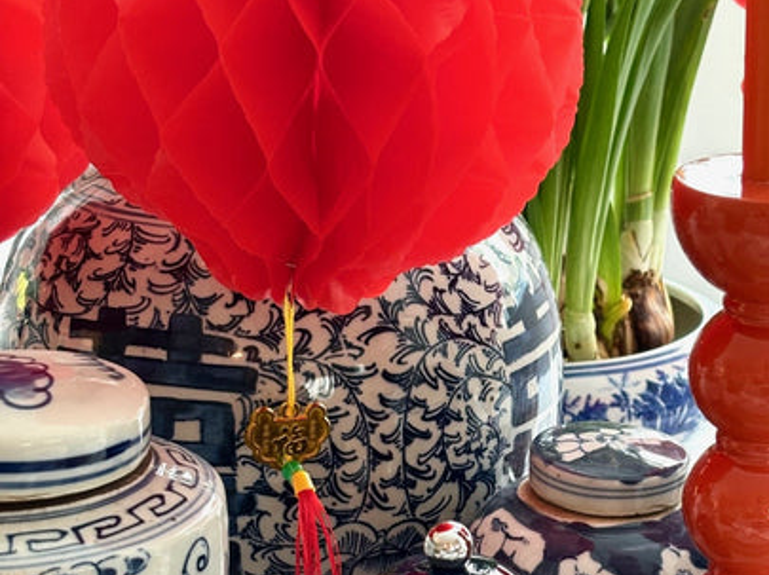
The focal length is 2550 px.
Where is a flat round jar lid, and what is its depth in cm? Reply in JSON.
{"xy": [608, 469], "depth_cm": 83.9}
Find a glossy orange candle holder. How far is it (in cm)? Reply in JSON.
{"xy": [756, 568], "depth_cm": 76.3}
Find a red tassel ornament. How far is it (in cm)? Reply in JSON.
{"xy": [314, 524], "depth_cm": 82.8}
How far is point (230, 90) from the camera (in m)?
0.734
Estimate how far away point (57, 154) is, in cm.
83.6
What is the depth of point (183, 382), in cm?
84.2
